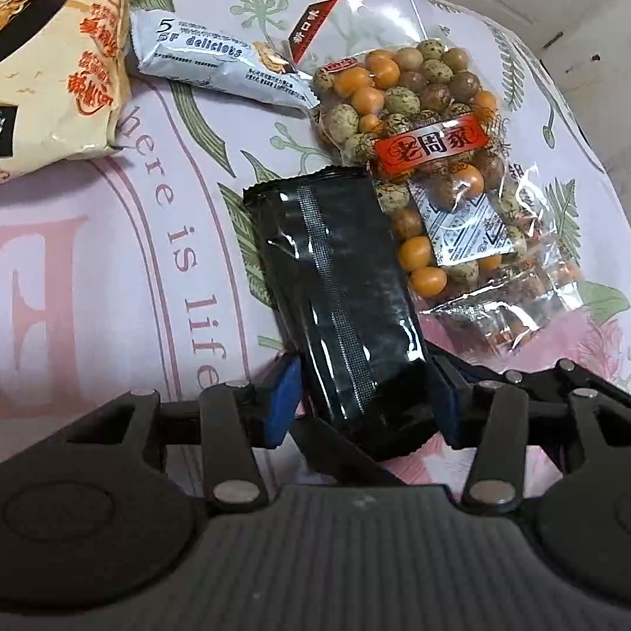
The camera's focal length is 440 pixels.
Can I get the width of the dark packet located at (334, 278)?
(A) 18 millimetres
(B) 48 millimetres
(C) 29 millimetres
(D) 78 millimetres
(B)
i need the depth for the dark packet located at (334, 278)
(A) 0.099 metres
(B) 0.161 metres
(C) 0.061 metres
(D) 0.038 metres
(B)
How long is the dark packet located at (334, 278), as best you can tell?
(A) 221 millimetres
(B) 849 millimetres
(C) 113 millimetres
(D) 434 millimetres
(C)
